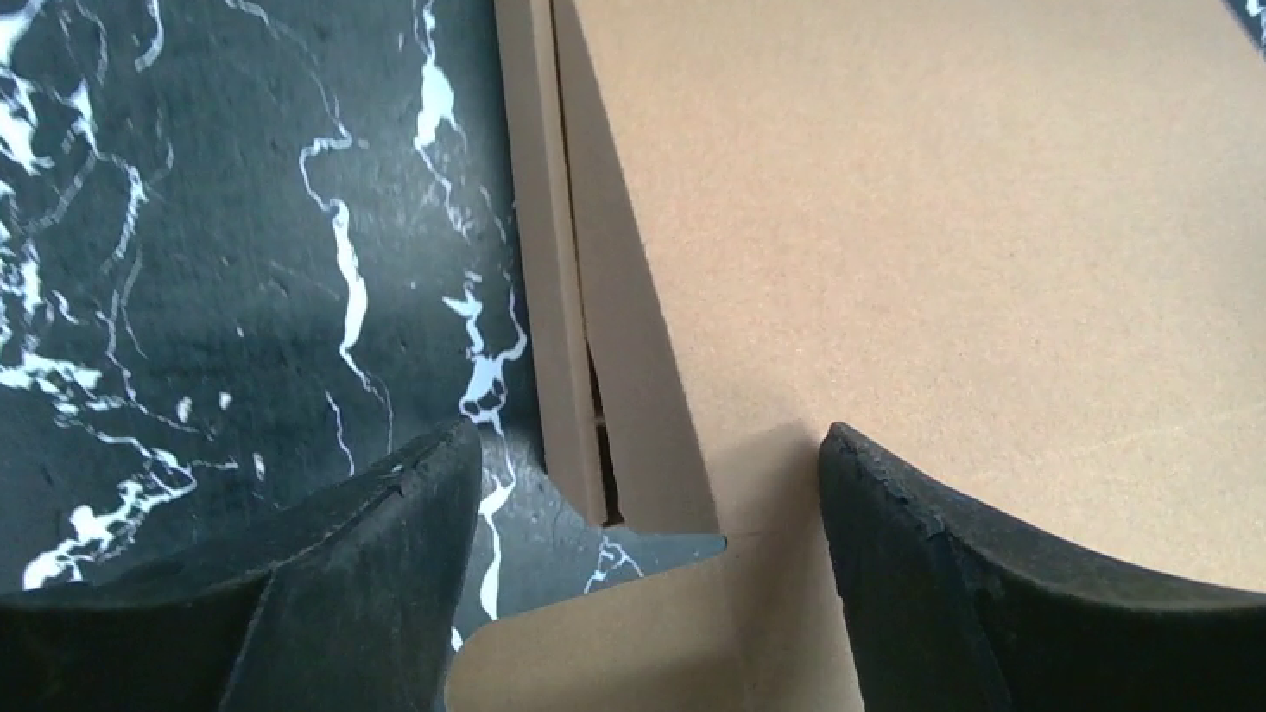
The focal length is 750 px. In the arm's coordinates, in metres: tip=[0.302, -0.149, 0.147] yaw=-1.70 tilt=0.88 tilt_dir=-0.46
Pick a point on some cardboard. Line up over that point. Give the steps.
Cardboard: pixel (974, 220)
Going straight down, the gripper lands at: (547, 386)
Error right in the image: about 0.094 m
Error up in the image: about 0.047 m
Image right, in the arm's axes = (cos(yaw), sin(yaw)) = (cos(-1.70), sin(-1.70)) = (-0.129, -0.992)
Image up, in the arm's axes = (-sin(yaw), cos(yaw)) = (0.992, -0.129)
Move = error right * image right + error up * image up = 0.094 * (-0.129, -0.992) + 0.047 * (0.992, -0.129) = (0.034, -0.099) m
Goal = tip + move = (0.302, -0.149) + (0.034, -0.099) = (0.336, -0.248) m
Distance to move = sqrt(0.034^2 + (-0.099)^2) = 0.105 m
Lined up to begin with (within 0.02 m)? 0.105 >= 0.02, so no
